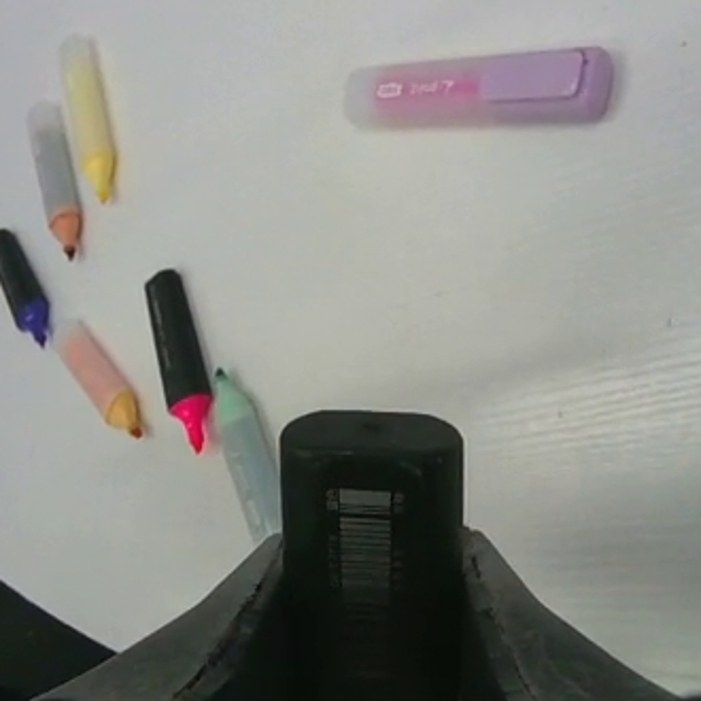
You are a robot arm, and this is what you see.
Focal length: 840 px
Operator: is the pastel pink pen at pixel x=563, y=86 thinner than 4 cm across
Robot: Yes.
